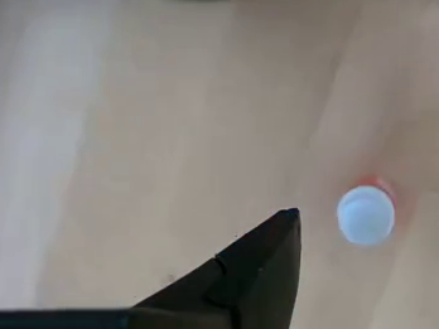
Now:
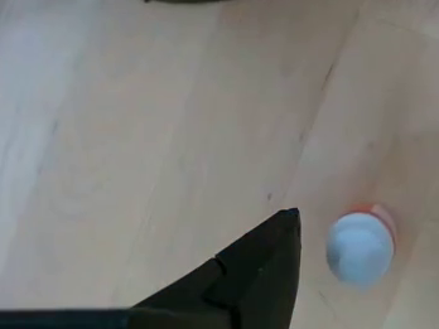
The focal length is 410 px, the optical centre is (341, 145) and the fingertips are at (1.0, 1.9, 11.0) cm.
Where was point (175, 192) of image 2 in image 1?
[199, 176]
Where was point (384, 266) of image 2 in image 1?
[387, 230]
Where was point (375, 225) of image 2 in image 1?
[379, 196]
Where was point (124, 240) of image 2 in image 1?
[154, 224]
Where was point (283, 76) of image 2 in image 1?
[294, 66]
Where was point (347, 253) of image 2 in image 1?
[354, 221]
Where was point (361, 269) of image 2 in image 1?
[366, 233]
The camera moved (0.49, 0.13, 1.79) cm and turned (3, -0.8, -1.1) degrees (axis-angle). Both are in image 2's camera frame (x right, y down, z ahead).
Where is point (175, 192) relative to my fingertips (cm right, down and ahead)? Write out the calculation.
Same point in image 1: (199, 176)
Lens distortion: small
Corrected for the turn = (199, 176) rotated by (-3, 0.8, 1.1) degrees = (204, 195)
Shift in x = 204 - 175 = 29 px
Pixels from centre = 204 - 341 = -137 px
Depth = (focal length × move right - pixels from centre × move ahead) / shift = (410 × 0.49 - (-137) × 1.79) / 29 = (200.9 - (-245.23)) / 29 = 446.13 / 29 = 15.4 cm
Right of the camera = (x - centre x) × depth / focal length = (175 - 341) × 15.4 / 410 = -6.2 cm
Down from the camera = (y - centre y) × depth / focal length = (192 - 145) × 15.4 / 410 = 1.8 cm
Offset = (right, down, depth) - fingertips = (-6.2, 1.8, 15.4) - (1.0, 1.9, 11.0) = (-7.2, -0.1, 4.4) cm
Between the fingers? no
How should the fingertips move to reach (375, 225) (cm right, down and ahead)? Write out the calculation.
Same point in image 1: (379, 196)
Lens distortion: small
Corrected for the turn = (379, 196) rotated by (-3, 0.8, 1.1) degrees = (384, 219)
Shift in x = 384 - 375 = 9 px, too small to triangulate
Depth ≈ 10.2 cm
Right of the camera = (x - centre x) × depth / focal length = (375 - 341) × 10.2 / 410 = 0.8 cm
Down from the camera = (y - centre y) × depth / focal length = (225 - 145) × 10.2 / 410 = 2.0 cm
Offset = (right, down, depth) - fingertips = (0.8, 2.0, 10.2) - (1.0, 1.9, 11.0) = (-0.2, 0.1, -0.8) cm
Between the fingers? yes
